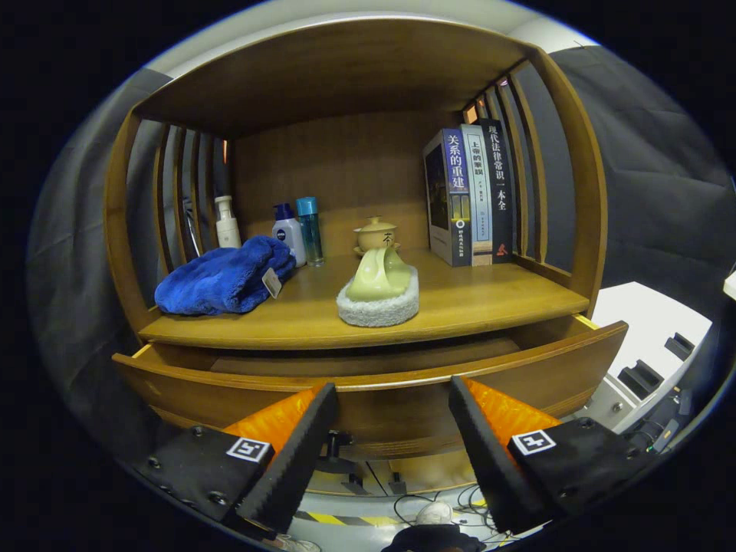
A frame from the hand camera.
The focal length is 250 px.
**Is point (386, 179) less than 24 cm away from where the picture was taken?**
no

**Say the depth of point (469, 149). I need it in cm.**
31.0

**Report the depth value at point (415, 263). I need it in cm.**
42.5

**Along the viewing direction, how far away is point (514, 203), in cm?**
33.9

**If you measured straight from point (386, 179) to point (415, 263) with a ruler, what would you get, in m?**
0.243

